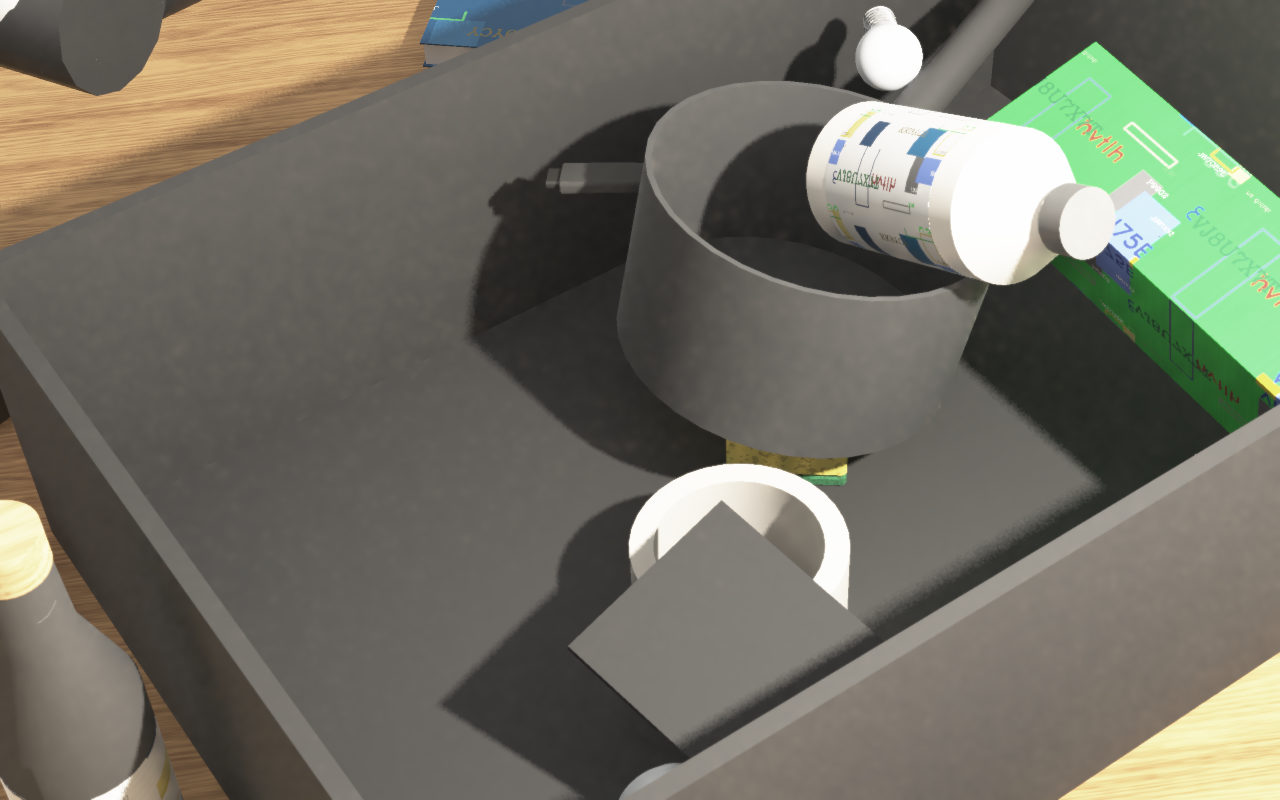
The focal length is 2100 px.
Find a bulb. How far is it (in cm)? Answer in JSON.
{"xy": [887, 51], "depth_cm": 103.7}
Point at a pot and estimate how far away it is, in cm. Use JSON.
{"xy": [764, 328], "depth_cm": 91.6}
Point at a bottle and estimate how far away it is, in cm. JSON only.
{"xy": [953, 192], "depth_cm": 87.8}
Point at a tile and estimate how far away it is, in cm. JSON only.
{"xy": [719, 634], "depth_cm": 86.5}
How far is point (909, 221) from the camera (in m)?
0.906
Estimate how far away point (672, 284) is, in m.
0.937
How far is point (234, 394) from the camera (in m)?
1.025
